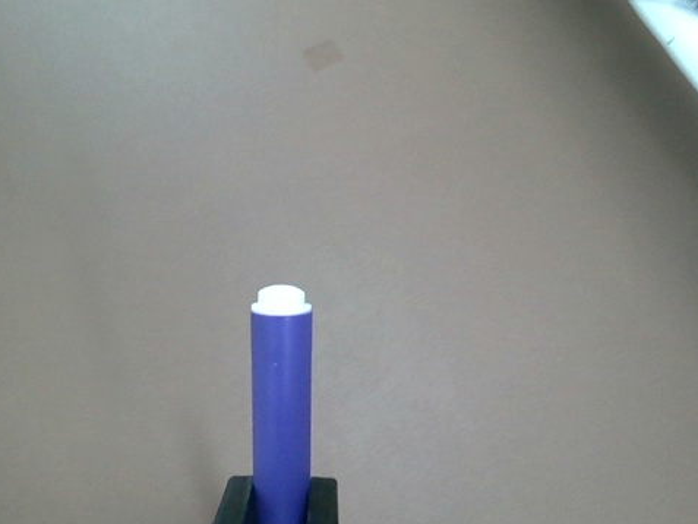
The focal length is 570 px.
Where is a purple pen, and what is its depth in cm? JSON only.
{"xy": [280, 313], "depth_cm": 14.1}
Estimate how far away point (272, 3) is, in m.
0.480
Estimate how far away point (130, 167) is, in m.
0.423
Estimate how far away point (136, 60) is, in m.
0.454
